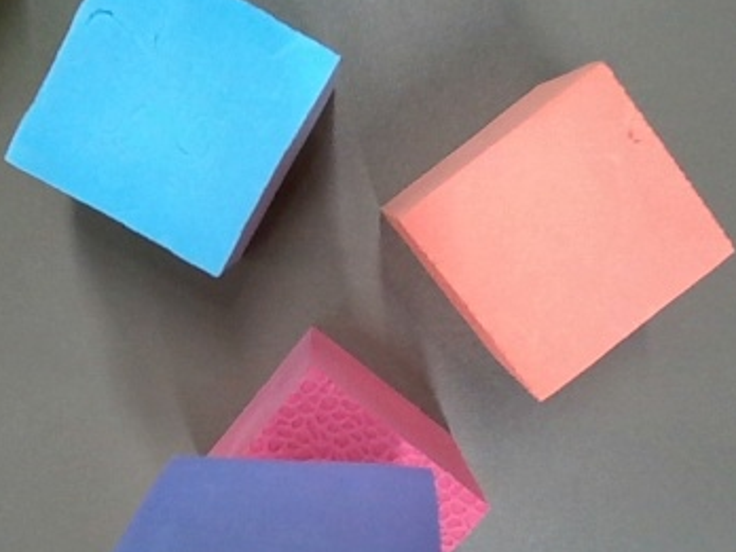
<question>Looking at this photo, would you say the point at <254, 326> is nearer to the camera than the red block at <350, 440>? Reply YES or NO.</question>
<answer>NO</answer>
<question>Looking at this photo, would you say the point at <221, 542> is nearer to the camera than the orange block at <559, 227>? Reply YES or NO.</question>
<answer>YES</answer>
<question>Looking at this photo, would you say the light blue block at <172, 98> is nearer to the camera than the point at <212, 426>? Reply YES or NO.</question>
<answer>YES</answer>
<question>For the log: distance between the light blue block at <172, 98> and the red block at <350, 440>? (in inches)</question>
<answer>~3.7 inches</answer>
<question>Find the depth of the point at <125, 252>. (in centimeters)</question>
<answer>~25.8 centimeters</answer>
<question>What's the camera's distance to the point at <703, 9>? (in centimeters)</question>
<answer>~26.2 centimeters</answer>
